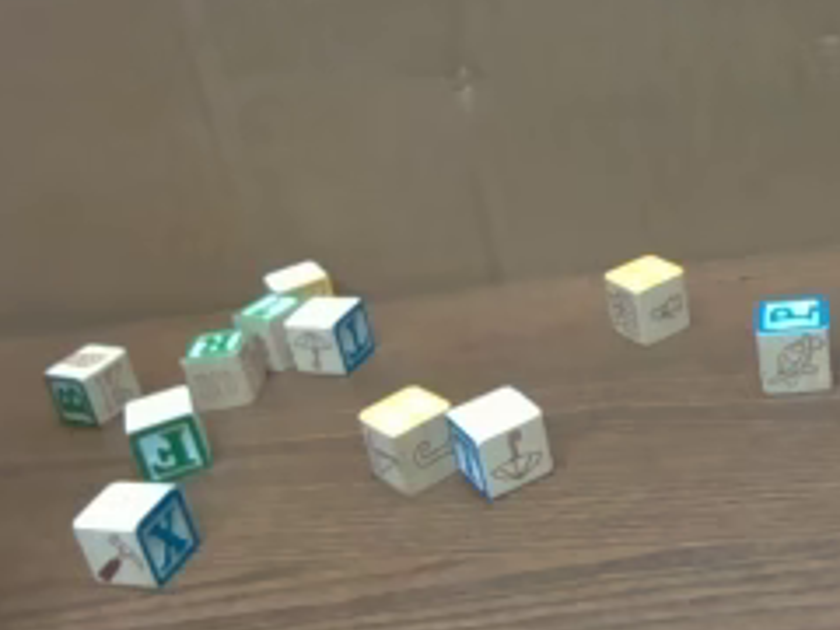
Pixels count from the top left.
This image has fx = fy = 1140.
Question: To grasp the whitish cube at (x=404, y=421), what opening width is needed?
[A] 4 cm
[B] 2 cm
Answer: [A]

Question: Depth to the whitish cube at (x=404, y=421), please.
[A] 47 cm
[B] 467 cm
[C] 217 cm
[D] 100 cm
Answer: [A]

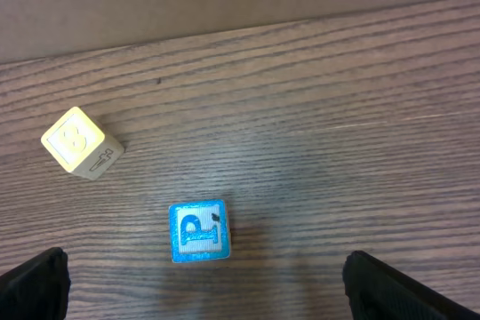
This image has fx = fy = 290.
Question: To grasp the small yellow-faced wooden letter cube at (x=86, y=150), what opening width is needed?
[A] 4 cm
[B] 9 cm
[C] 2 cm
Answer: [A]

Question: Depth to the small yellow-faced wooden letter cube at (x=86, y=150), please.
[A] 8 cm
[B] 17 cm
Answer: [B]

